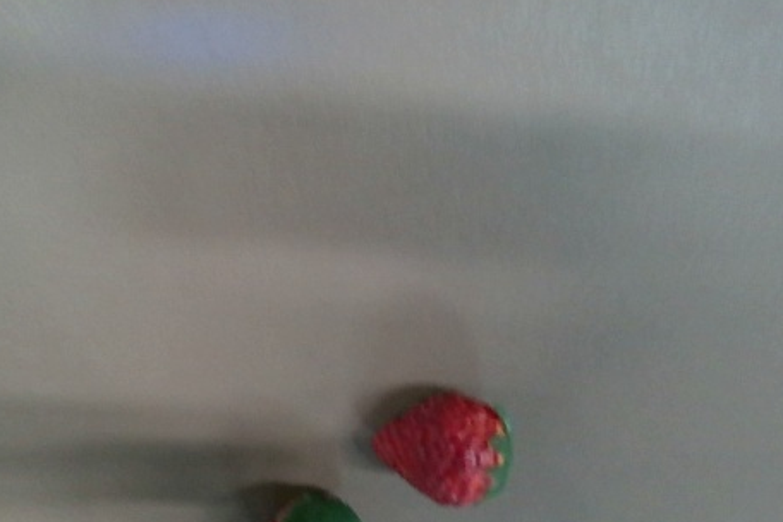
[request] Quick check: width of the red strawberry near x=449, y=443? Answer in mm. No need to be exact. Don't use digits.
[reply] Thirty-three millimetres
